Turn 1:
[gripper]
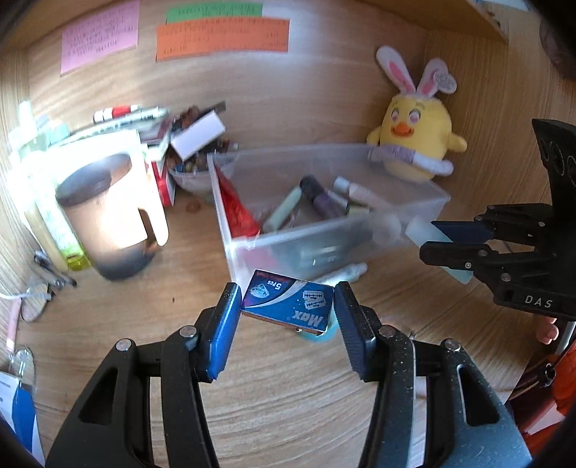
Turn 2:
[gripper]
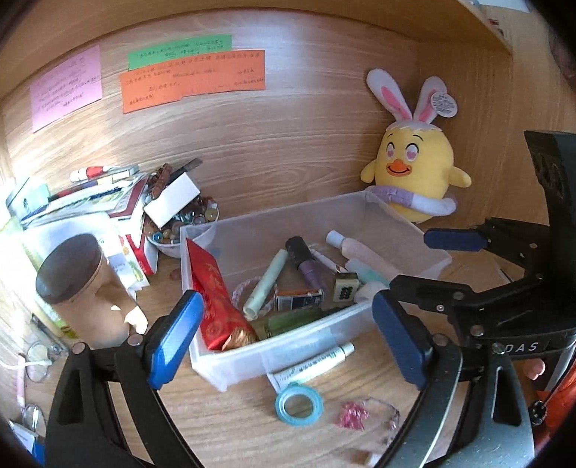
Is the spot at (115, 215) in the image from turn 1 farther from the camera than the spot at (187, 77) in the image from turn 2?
Nope.

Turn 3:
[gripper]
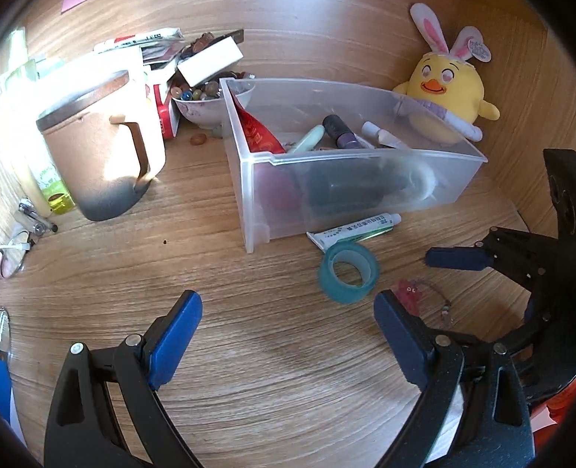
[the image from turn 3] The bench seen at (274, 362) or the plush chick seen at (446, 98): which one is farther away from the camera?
The plush chick.

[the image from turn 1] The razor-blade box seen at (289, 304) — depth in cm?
11.7 centimeters.

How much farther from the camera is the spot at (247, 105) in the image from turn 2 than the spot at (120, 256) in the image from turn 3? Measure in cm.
14.8 centimeters.

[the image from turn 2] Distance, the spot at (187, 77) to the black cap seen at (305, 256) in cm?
28.9 centimeters.

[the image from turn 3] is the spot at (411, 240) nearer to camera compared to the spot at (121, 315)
Nope.

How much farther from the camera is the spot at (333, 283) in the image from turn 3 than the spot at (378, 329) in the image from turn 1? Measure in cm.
5.9 centimeters.

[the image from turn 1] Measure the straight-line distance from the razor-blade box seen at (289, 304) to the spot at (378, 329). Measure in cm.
5.2 centimeters.

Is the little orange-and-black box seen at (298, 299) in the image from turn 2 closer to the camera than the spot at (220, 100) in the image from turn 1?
Yep.

